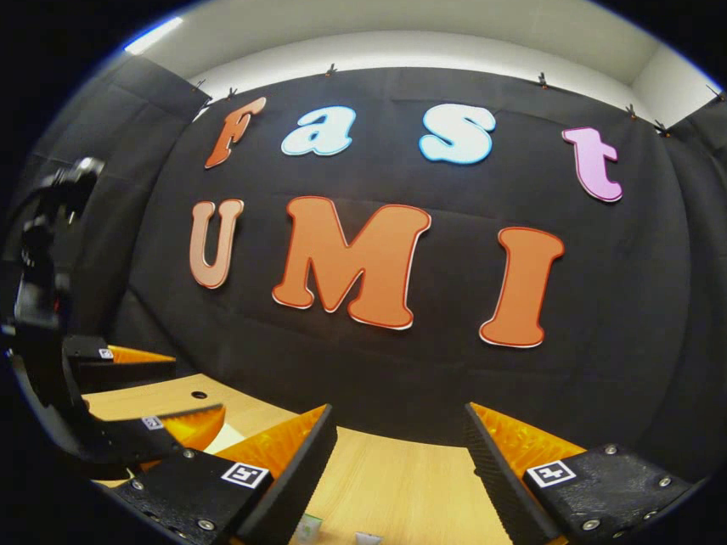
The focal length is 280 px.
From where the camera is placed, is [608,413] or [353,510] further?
[608,413]

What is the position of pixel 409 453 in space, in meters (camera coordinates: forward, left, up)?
(0.566, -0.108, -0.518)

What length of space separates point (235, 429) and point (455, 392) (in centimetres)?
56.9

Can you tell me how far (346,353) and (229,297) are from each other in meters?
0.383

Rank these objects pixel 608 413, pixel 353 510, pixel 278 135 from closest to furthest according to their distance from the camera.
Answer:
1. pixel 353 510
2. pixel 608 413
3. pixel 278 135

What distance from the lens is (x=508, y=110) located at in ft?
1.653

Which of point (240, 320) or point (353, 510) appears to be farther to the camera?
point (240, 320)

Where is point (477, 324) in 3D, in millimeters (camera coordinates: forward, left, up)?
(518, -228, -114)

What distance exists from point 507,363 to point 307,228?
0.553 meters

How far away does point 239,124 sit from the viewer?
2.477 feet

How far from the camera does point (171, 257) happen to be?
79.3 cm

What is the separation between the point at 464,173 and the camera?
536 millimetres

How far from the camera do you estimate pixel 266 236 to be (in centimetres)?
67.9

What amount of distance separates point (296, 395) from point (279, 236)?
1.520 ft

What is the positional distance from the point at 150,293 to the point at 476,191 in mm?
1044

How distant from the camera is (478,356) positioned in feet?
1.692

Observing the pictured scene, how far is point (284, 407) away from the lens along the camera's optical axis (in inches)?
26.92

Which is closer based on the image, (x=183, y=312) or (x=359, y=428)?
(x=359, y=428)

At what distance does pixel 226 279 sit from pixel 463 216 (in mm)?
634

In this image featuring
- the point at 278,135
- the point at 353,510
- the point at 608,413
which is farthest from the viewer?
the point at 278,135

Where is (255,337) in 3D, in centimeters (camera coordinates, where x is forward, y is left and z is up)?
(69.1, 29.2, -18.6)

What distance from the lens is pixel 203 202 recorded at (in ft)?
2.523

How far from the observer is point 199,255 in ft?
2.495
